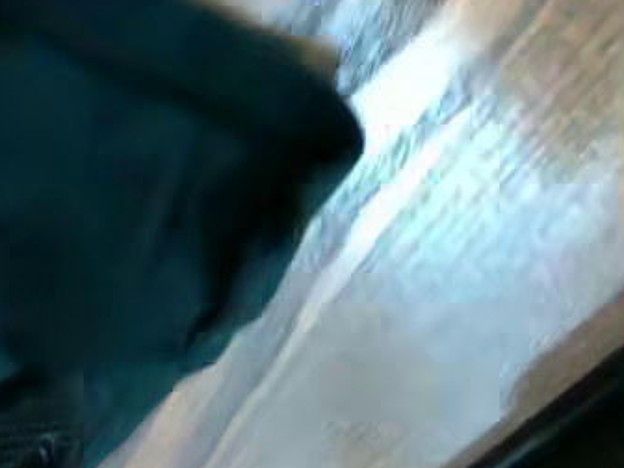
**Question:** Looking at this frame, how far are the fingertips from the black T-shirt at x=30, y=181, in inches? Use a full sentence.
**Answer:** The distance separating the black T-shirt at x=30, y=181 from the fingertips is 2.3 inches.

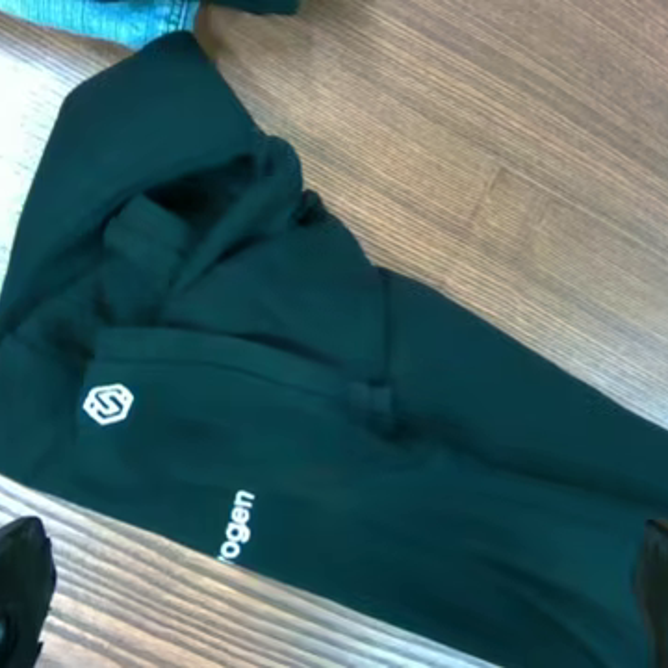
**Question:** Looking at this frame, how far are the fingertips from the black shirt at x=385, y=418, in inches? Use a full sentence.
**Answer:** The distance separating the black shirt at x=385, y=418 from the fingertips is 9.0 inches.

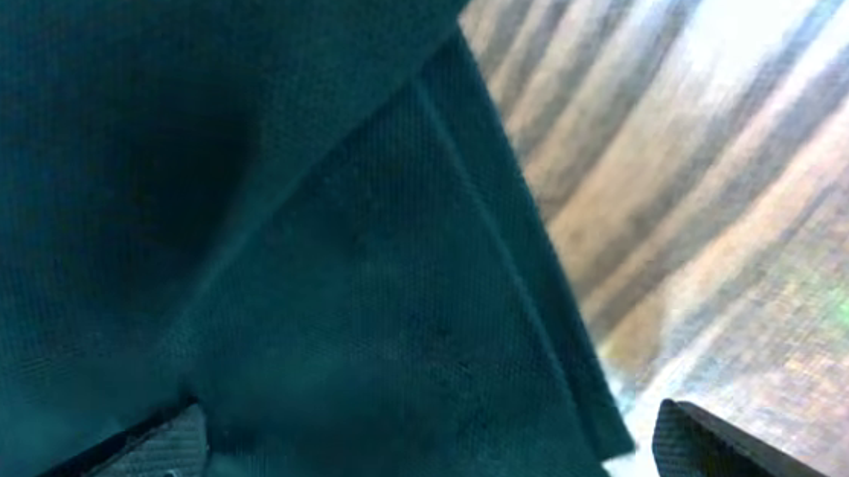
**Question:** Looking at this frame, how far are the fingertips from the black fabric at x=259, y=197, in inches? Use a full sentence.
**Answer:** The distance separating the black fabric at x=259, y=197 from the fingertips is 2.1 inches.

